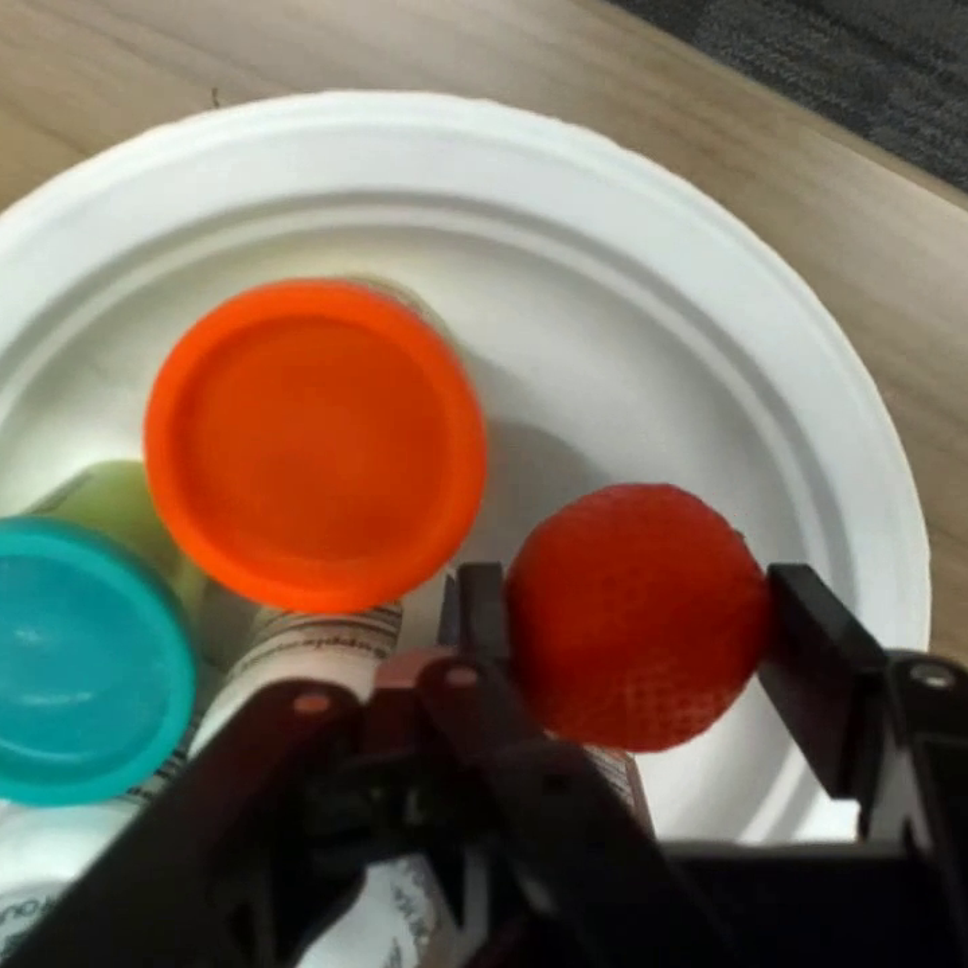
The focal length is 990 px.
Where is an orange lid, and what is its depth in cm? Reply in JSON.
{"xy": [313, 421], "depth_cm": 14.2}
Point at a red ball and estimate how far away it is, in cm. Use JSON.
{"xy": [636, 580], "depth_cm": 14.9}
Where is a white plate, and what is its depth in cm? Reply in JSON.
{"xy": [660, 358], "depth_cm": 18.5}
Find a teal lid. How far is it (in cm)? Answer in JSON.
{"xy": [32, 643], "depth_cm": 15.9}
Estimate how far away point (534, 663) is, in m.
0.153
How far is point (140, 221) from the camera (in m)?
0.166
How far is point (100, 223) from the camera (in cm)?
16.5
